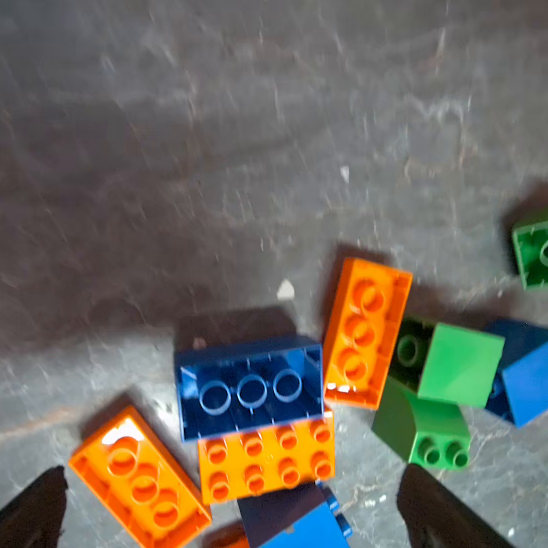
If I put my fingers on the right side of the orange lego @ [127, 467], from the camera's view, are they between the orange lego @ [127, 467] and the orange oblong brick @ [264, 461]? yes
If something struck the orange lego @ [127, 467] on its right as seen in the photo, would the orange lego @ [127, 467] move toward the middle or the edge of the frame? the edge
